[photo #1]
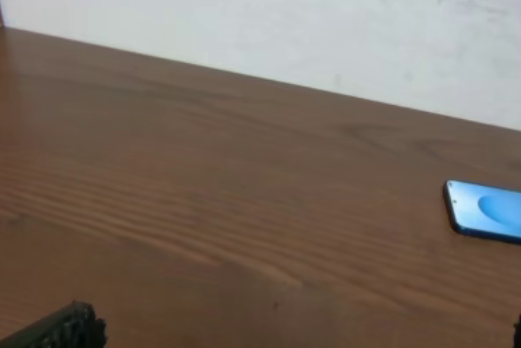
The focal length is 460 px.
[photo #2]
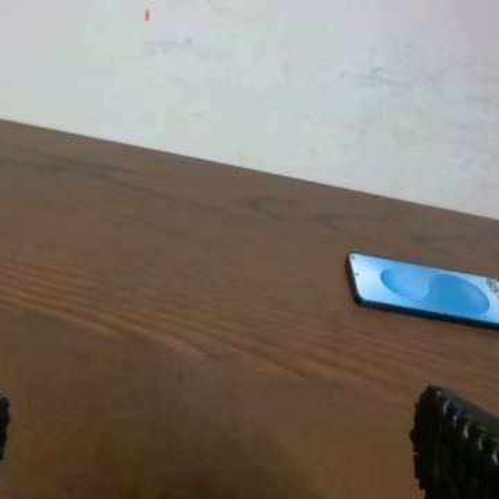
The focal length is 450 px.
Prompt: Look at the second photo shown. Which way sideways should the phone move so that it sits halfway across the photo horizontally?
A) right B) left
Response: B)

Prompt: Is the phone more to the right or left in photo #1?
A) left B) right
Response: B)

